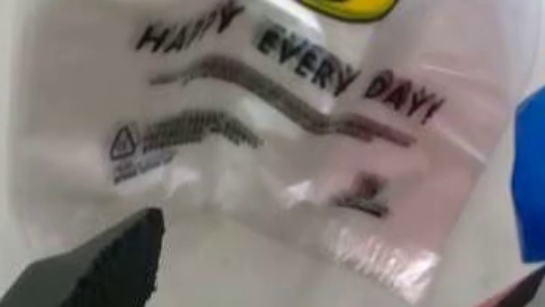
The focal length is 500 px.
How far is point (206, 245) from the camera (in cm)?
41.4
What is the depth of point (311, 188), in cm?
36.9
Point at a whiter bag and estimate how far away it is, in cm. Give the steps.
Position in the image: (282, 41)
Edge pixels: (22, 37), (525, 80)
Apparent size = sqrt((525 - 22)^2 + (80 - 37)^2) = 505 px
Actual size ≈ 29.8 cm
Depth = focal length * actual size / apparent size = 500 * 29.8 / 505 = 29.5 cm
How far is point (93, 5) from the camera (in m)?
0.237
